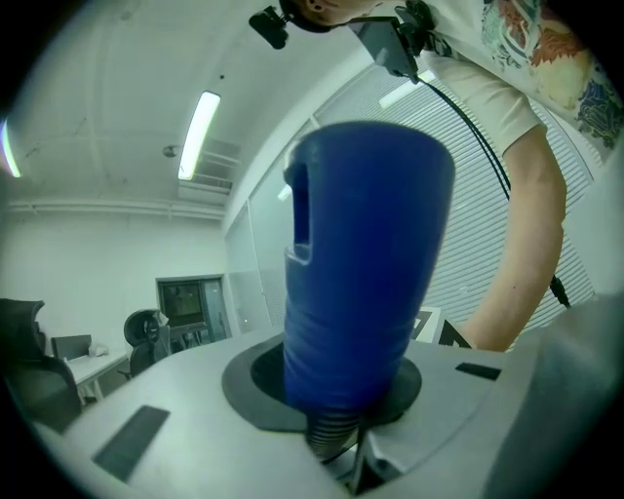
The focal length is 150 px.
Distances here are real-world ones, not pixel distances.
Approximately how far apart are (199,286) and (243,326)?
1.372 meters

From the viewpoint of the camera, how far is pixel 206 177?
2.246m

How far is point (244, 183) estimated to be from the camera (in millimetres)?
2114

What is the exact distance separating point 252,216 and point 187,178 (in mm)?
1236

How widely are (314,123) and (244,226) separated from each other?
1613mm

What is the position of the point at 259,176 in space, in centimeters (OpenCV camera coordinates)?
(-72.7, -96.7, 175.1)

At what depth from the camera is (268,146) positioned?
164.3cm

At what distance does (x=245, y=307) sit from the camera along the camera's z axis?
2.056 meters

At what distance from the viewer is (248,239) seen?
1.922 metres

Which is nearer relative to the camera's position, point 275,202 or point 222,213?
point 275,202

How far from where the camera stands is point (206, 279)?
2.724 metres

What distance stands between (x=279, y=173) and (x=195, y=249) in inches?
95.92

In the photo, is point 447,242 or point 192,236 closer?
point 447,242

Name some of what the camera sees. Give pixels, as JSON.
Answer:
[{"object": "blue mop grip", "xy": [367, 263]}]

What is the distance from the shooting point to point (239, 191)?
2.241 metres

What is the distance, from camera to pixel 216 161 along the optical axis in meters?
2.141

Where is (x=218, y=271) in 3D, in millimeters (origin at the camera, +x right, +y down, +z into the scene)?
(-1993, 437, 2720)

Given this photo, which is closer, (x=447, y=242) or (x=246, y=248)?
(x=447, y=242)
